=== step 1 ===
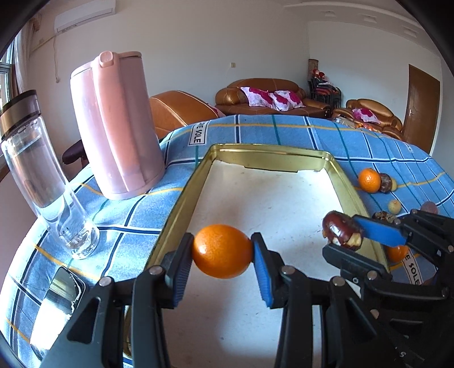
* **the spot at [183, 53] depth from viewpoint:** 1.77 metres
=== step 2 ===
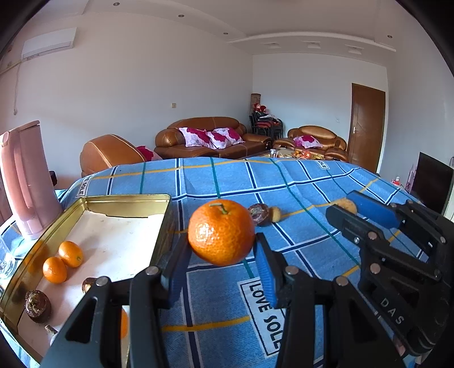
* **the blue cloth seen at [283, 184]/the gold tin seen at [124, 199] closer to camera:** the gold tin
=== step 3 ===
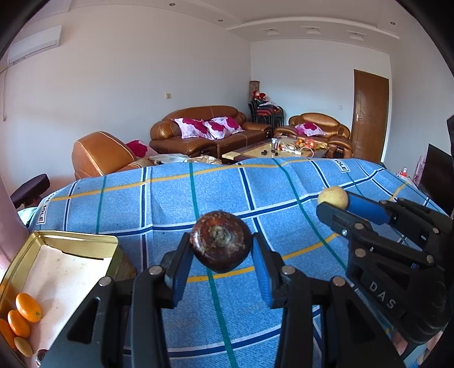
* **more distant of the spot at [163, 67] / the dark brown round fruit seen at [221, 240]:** the spot at [163, 67]
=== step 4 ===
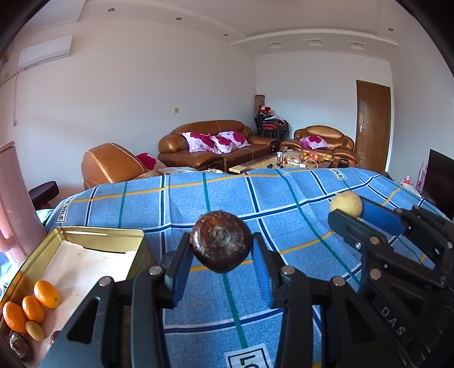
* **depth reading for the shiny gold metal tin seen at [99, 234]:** 0.20 metres
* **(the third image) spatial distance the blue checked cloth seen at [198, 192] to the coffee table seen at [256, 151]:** 1.47 metres
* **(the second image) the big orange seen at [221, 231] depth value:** 0.10 metres
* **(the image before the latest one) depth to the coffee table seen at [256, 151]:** 1.61 metres
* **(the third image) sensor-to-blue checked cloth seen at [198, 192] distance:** 0.25 metres
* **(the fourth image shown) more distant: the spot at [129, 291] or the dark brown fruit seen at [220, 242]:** the dark brown fruit seen at [220, 242]
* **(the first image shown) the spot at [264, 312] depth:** 0.12 metres
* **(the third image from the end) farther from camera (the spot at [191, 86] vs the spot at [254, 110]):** the spot at [254, 110]
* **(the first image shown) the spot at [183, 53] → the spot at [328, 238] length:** 2.63 metres
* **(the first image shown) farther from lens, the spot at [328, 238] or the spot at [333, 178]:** the spot at [333, 178]
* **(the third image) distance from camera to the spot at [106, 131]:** 1.82 metres
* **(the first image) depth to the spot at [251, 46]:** 2.16 metres
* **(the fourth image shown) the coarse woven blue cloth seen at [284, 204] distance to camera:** 0.29 metres
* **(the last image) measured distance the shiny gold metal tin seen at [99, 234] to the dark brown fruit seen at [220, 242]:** 0.21 metres
